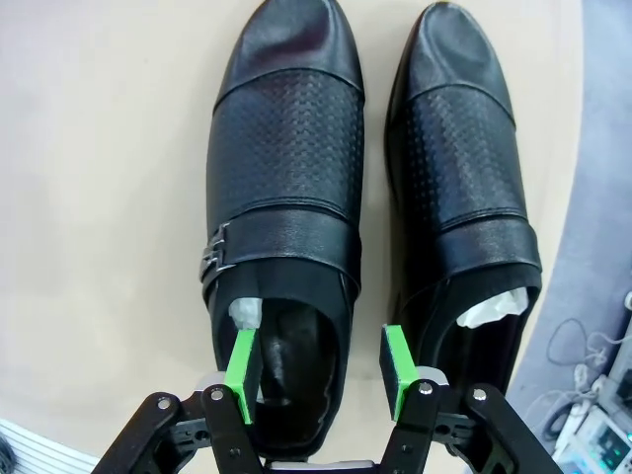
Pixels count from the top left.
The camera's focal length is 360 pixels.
**distance camera point (292, 22)
I need it in inches. Roughly is fine. Tell me briefly.**
Point (292, 22) sits about 7 inches away.

**How far would I have to move to get from point (183, 220) to point (538, 417) in a straight line, in inches? Roughly is fine. Tell me briefly.**
Estimated: 76 inches.

**which one is more distant point (183, 220) or point (38, 439)
Tell me briefly.**
Point (38, 439) is farther.

**What is the Euclidean distance between point (187, 85) and point (292, 22), in inches? Roughly is fine. Tell me briefly.**
I'd say 3 inches.

